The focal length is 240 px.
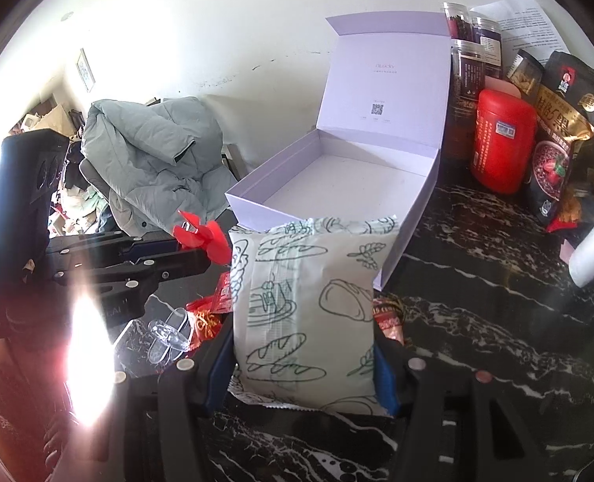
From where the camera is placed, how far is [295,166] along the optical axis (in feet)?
1.31

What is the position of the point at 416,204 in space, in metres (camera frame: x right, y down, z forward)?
(0.128, -0.041, 0.234)

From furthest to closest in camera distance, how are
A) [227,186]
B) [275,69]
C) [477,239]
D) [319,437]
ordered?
[227,186] → [275,69] → [477,239] → [319,437]

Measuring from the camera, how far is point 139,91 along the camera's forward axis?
902mm

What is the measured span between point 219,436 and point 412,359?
194mm

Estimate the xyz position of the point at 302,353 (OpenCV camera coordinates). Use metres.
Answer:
(0.002, 0.041, 0.082)

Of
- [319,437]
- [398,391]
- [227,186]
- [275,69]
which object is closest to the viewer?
[398,391]

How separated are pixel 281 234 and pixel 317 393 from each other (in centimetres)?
7.1

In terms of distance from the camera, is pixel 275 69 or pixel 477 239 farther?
pixel 275 69

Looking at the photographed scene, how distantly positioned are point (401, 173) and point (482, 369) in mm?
304

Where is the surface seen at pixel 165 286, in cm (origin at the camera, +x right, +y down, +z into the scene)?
(-18.8, 6.3, 30.4)

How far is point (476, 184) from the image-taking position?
308 mm

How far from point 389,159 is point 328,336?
355 mm

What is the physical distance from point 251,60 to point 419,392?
80.6cm

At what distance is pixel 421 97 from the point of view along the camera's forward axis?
0.29m

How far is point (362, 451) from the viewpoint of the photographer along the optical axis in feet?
0.42

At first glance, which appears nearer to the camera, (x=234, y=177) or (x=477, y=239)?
(x=477, y=239)

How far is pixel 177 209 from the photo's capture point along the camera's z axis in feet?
2.26

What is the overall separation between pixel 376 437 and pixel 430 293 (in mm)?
147

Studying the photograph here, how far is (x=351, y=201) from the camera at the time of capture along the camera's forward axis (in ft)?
1.08

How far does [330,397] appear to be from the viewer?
7.8 cm

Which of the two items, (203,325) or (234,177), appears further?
(234,177)

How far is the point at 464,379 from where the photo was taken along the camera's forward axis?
61 millimetres
